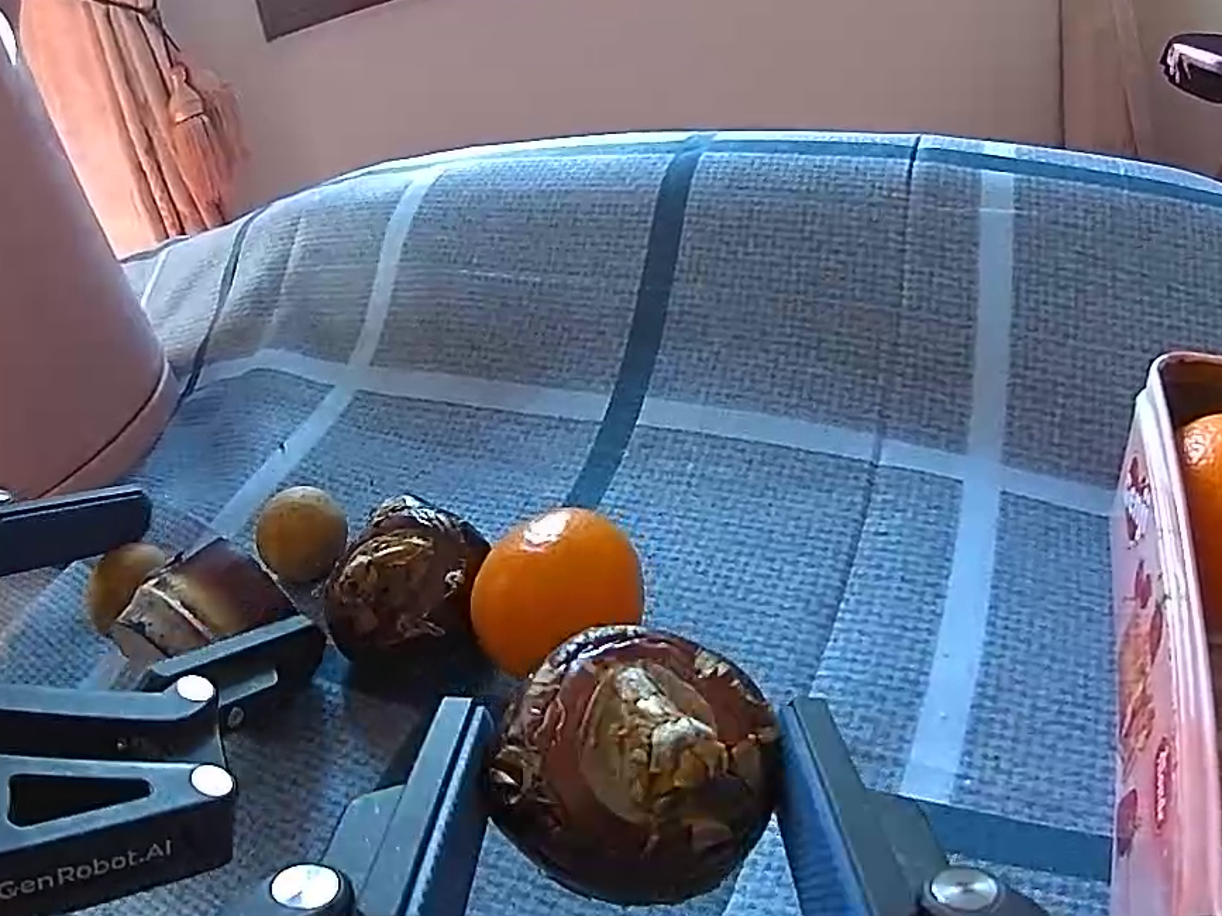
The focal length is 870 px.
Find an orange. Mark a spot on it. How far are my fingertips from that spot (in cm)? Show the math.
Where the fingertips would meet: at (632, 737), depth ≈ 12.9 cm
Orange: at (564, 574), depth ≈ 17.9 cm
Forward = object depth - fingertip depth = 17.9 - 12.9 = 5.0 cm
Right of the fingertips ≈ -1.4 cm
Down from the fingertips ≈ -2.1 cm
Total distance = √(forward² + right² + down²) = √(5.0² + (-1.4)² + (-2.1)²) = 5.6 cm
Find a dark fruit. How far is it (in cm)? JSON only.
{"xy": [634, 764], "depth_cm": 10.4}
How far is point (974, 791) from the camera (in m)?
0.152
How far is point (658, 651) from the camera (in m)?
0.118
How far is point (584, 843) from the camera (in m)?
0.103
